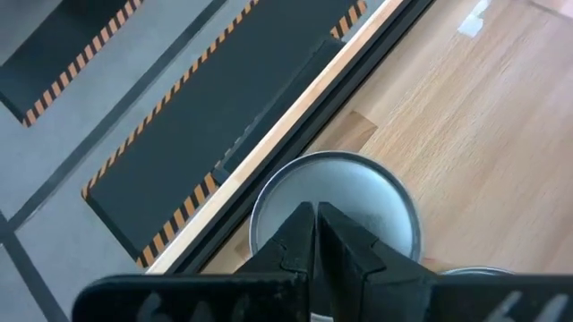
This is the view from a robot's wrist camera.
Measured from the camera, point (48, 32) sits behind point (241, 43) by 0.32 m.
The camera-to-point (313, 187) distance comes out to 0.13 m.
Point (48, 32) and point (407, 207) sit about 2.22 m from each other.
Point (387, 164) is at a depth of 0.21 m.
